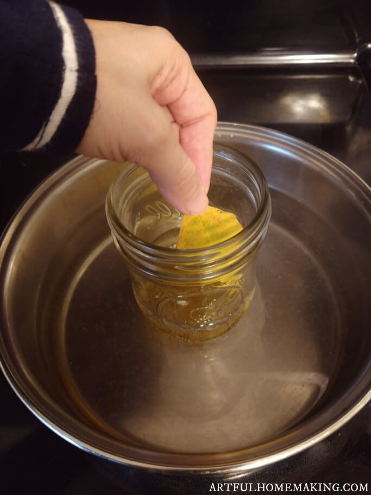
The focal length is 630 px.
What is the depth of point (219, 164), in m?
0.344
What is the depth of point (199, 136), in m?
0.313
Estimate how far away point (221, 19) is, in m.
0.417
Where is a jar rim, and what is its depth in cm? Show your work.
Location: (205, 250)
Edges: (114, 230), (269, 196)
Span in the image = sqrt((269 - 114)^2 + (230 - 196)^2) = 159 px
Real span: about 7.5 cm
Depth = focal length * real span / span in the image = 630 * 7.5 / 159 = 29.7 cm
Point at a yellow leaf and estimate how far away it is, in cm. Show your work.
Location: (207, 229)
Edges: (178, 238), (237, 220)
Span in the image = sqrt((237 - 178)^2 + (238 - 220)^2) = 62 px
Real span: about 3.2 cm
Depth = focal length * real span / span in the image = 630 * 3.2 / 62 = 32.5 cm
